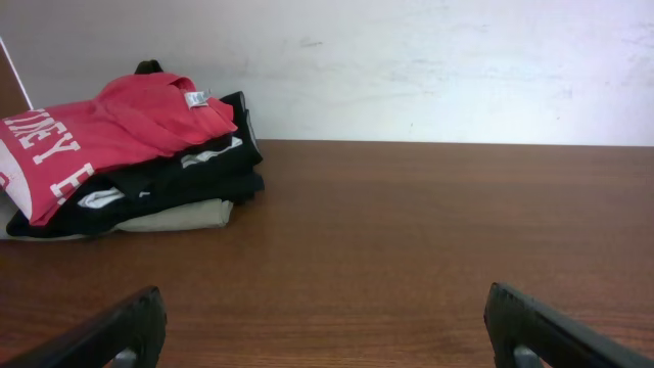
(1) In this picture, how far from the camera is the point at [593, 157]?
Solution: ~592 mm
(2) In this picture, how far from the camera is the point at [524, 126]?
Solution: ~623 mm
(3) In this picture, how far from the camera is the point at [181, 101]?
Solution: ~399 mm
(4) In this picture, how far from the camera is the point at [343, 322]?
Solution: ~289 mm
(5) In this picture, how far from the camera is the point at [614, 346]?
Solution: ~61 mm
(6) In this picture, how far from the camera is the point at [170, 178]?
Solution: ~389 mm
